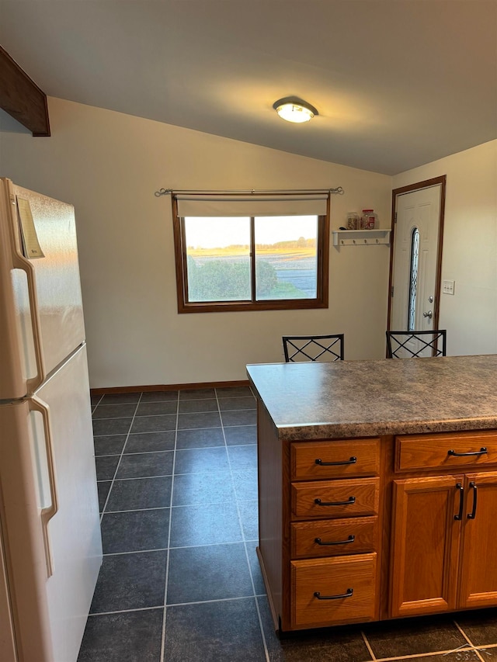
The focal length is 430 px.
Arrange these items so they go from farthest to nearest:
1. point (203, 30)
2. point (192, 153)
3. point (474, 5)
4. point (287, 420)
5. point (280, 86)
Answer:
point (192, 153) > point (280, 86) > point (203, 30) > point (474, 5) > point (287, 420)

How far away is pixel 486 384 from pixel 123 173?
3.72 m

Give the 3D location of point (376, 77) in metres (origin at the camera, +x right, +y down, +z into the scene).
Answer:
(0.72, -1.44, 2.45)

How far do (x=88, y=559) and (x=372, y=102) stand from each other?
301 centimetres

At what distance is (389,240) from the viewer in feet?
15.4

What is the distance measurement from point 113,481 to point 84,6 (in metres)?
2.79

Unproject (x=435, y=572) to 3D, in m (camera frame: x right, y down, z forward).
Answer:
(0.68, 0.89, 1.59)

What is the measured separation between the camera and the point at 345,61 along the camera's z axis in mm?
2328

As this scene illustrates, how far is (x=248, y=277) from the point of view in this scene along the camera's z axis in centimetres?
463

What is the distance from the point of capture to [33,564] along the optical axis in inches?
47.3

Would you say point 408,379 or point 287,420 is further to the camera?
point 408,379

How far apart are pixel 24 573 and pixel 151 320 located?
135 inches

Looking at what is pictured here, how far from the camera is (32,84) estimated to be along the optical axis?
3.66 meters

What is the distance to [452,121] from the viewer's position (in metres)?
2.88

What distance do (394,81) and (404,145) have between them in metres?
1.19

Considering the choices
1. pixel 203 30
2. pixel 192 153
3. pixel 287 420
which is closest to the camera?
pixel 287 420

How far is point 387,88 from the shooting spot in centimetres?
256

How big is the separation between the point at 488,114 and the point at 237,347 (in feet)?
9.85

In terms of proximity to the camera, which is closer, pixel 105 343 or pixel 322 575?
pixel 322 575

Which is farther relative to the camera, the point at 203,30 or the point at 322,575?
the point at 203,30

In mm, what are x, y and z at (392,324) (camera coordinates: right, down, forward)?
(1584, -77, 4754)

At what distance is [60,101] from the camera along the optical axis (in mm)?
4016

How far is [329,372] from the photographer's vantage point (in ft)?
6.70
